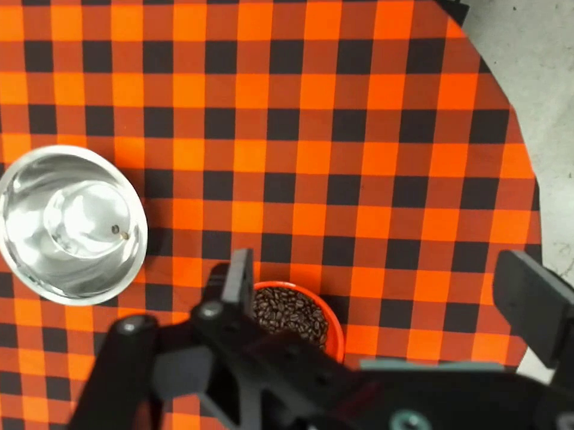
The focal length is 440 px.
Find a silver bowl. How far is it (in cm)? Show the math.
Position in the image: (34, 239)
Opposite edges: (15, 161), (123, 289)
Size in the image = √((123 - 15)² + (289 - 161)²) = 167 px
Physical size ≈ 20.1 cm
Depth = focal length × physical size / size in the image = 440 × 20.1 / 167 = 53.0 cm
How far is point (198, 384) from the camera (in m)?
0.114
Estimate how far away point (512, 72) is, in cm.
117.7
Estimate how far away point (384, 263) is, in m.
0.564
